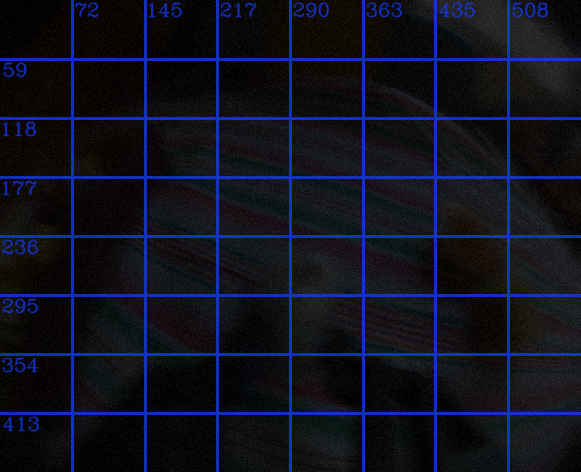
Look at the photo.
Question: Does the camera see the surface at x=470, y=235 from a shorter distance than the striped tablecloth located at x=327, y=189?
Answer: Yes

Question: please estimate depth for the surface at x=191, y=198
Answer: 0.174 m

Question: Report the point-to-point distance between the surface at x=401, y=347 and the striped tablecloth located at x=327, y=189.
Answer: 0.141 m

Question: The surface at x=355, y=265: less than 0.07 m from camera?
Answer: No

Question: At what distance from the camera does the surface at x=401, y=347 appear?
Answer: 0.119 m

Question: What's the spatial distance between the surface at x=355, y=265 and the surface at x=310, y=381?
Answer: 0.082 m

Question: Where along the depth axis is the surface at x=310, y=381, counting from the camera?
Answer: 0.108 m

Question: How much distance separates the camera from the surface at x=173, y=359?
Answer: 0.106 m

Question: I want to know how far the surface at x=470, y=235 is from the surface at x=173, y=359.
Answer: 0.224 m

